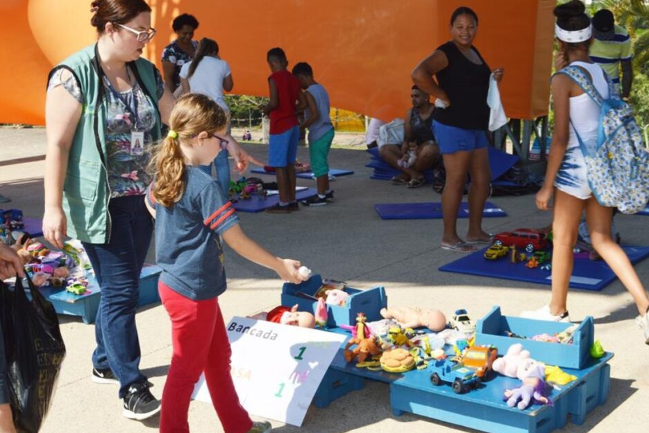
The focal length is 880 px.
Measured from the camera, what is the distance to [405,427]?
13.2ft

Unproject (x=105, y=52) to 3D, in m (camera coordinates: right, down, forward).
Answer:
(-1.00, -0.75, 4.04)

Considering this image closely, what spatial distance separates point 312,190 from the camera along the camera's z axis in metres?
10.8

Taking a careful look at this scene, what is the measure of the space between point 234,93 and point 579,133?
864 centimetres

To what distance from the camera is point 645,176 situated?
4945 millimetres

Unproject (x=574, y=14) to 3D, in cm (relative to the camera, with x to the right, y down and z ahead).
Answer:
(140, -113, 489)

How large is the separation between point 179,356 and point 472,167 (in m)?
4.38

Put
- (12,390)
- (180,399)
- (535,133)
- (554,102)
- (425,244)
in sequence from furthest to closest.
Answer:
(535,133)
(425,244)
(554,102)
(180,399)
(12,390)

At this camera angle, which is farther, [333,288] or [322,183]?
[322,183]

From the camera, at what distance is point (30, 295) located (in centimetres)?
322

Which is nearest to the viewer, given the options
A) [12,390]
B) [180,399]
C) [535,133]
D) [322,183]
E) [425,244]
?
[12,390]

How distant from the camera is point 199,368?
359cm

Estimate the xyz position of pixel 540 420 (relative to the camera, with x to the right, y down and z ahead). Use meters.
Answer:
(0.93, 0.88, 3.79)

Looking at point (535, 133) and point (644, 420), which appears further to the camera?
point (535, 133)

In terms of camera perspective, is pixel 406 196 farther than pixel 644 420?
Yes

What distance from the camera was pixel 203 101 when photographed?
3.51m

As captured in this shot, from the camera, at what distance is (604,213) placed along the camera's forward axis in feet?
16.5

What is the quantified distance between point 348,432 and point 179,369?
0.90m

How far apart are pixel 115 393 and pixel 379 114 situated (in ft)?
23.8

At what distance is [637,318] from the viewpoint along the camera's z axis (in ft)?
16.7

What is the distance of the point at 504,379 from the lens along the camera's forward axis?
13.3 feet

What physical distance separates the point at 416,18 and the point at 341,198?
2.34 metres

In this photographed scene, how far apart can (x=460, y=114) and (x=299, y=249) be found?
6.02 feet
